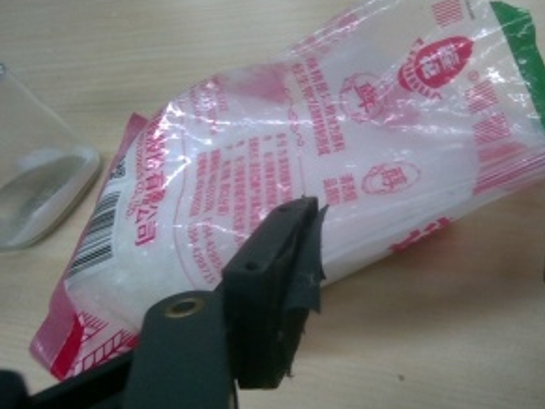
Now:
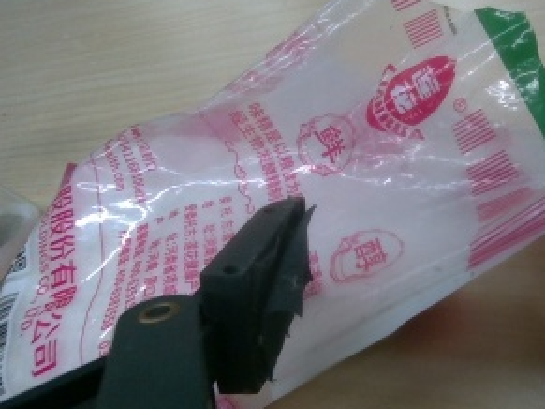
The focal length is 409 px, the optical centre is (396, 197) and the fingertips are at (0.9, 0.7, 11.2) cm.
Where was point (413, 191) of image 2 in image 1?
[430, 138]
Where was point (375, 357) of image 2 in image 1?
[392, 265]
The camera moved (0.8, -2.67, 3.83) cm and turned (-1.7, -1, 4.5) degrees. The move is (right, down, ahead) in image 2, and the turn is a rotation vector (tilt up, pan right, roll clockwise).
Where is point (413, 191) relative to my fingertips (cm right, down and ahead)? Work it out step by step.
In image 1: (430, 138)
Lens distortion: small
With the camera's turn undone = (430, 138) rotated by (1.7, 1, -4.5) degrees = (432, 123)
Shift in y = 123 - 191 = -68 px
Pixels from centre = 123 - 197 = -74 px
Depth = (focal length * move down - pixels from centre * move ahead) / shift = (409 * (-2.67) - (-74) * 3.83) / (-68) = (-1092.03 - (-283.42)) / (-68) = -808.61 / (-68) = 11.9 cm
Right of the camera = (x - centre x) * depth / focal length = (413 - 396) * 11.9 / 409 = 0.5 cm
Down from the camera = (y - centre y) * depth / focal length = (191 - 197) * 11.9 / 409 = -0.2 cm
From the fingertips = (right, down, depth) - fingertips = (0.5, -0.2, 11.9) - (0.9, 0.7, 11.2) = (-0.4, -0.9, 0.7) cm
Between the fingers? maybe
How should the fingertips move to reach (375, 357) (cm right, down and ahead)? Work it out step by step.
In image 1: (392, 265)
Lens distortion: small
With the camera's turn undone = (392, 265) rotated by (1.7, 1, -4.5) degrees = (404, 252)
Shift in y = 252 - 357 = -105 px
Pixels from centre = 252 - 197 = 55 px
Depth = (focal length * move down - pixels from centre * move ahead) / shift = (409 * (-2.67) - 55 * 3.83) / (-105) = (-1092.03 - 210.65) / (-105) = -1302.68 / (-105) = 12.4 cm
Right of the camera = (x - centre x) * depth / focal length = (375 - 396) * 12.4 / 409 = -0.6 cm
Down from the camera = (y - centre y) * depth / focal length = (357 - 197) * 12.4 / 409 = 4.9 cm
From the fingertips = (right, down, depth) - fingertips = (-0.6, 4.9, 12.4) - (0.9, 0.7, 11.2) = (-1.5, 4.2, 1.2) cm
Between the fingers? no
